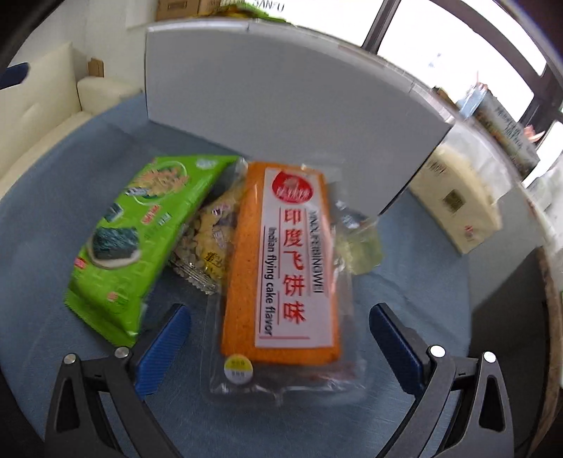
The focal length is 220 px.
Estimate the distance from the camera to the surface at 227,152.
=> 194 mm
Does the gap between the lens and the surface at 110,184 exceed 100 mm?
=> yes
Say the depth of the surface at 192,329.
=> 112 mm
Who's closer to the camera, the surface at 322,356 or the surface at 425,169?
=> the surface at 322,356
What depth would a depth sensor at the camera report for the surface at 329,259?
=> 109 mm
